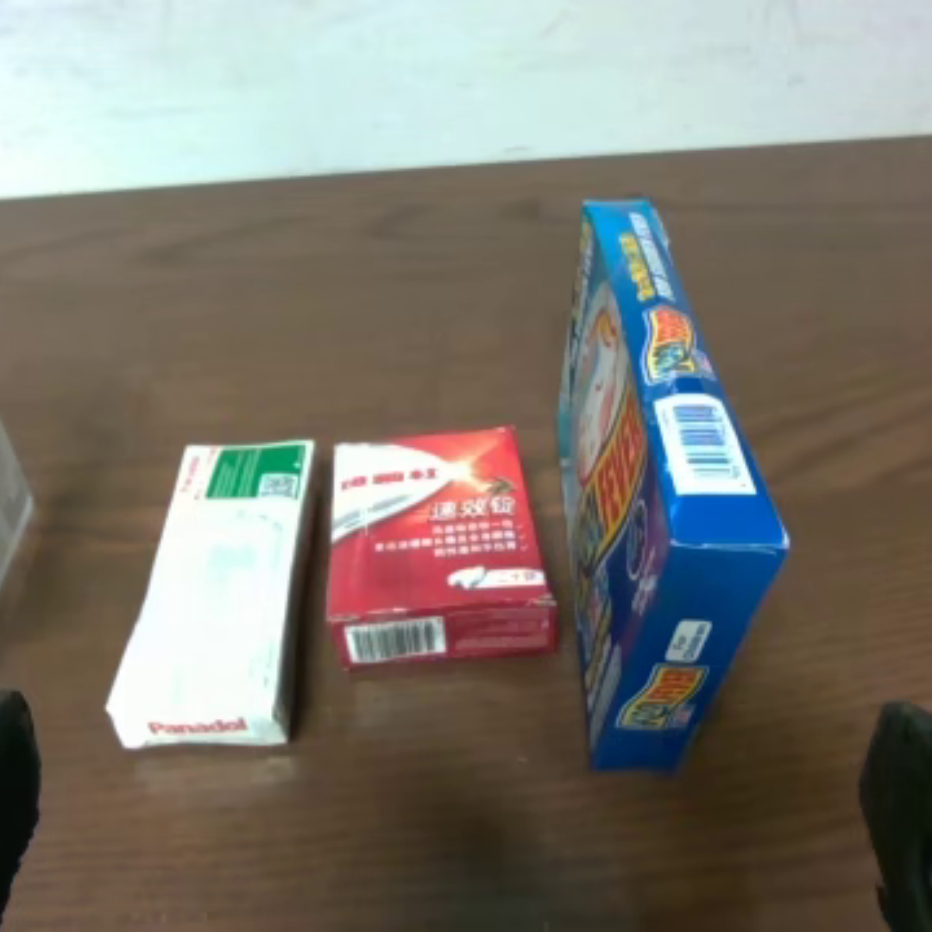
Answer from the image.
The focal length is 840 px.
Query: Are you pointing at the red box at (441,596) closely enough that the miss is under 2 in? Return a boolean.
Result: false
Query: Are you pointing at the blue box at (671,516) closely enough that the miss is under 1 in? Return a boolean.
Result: false
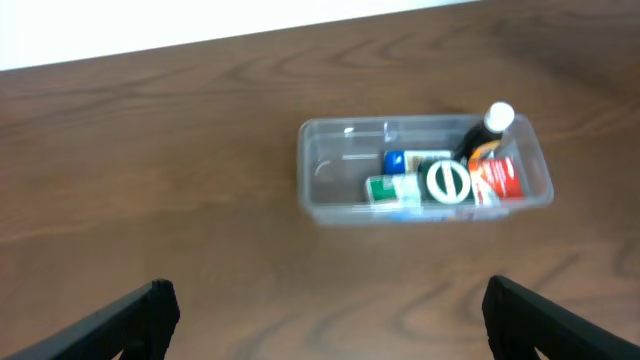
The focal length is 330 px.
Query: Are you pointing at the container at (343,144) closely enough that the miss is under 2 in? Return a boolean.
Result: false
